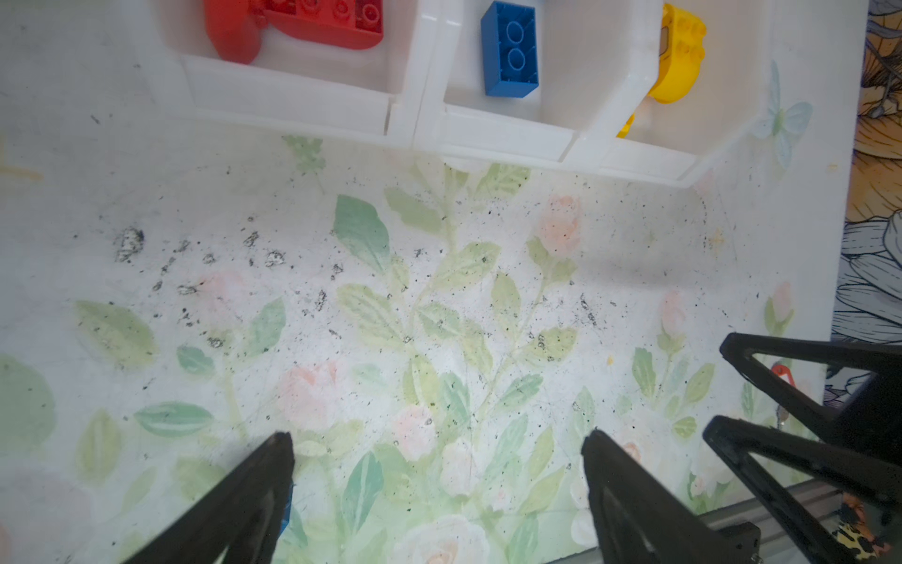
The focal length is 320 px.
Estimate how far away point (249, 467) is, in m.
0.078
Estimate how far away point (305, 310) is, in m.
0.202
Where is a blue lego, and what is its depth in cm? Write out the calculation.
Pixel: (509, 20)
Opposite edges: (482, 50), (536, 48)
Span in the image = sqrt((536 - 482)**2 + (50 - 48)**2) = 54 px
True span ~ 3.7 cm
Depth = focal length * true span / span in the image = 320 * 3.7 / 54 = 21.9 cm
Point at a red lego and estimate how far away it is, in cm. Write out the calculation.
Pixel: (336, 22)
Opposite edges: (206, 31), (383, 31)
Span in the image = 383 - 206 = 177 px
True span ~ 8.9 cm
Depth = focal length * true span / span in the image = 320 * 8.9 / 177 = 16.1 cm
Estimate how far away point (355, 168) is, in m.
0.206
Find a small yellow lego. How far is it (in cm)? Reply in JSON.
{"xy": [684, 30], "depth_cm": 23.8}
